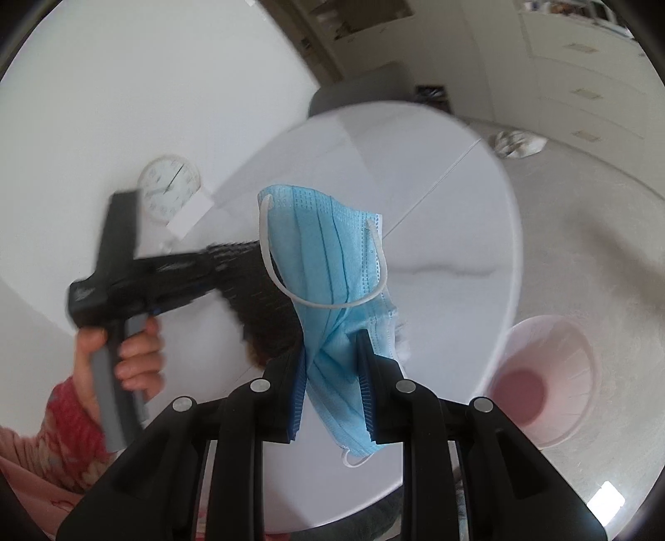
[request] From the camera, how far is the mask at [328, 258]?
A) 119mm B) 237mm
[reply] A)
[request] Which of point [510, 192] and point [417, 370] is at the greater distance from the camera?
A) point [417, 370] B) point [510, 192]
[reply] B)
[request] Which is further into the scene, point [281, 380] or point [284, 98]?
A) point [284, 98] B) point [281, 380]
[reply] A)
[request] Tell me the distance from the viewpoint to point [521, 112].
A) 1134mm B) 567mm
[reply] A)
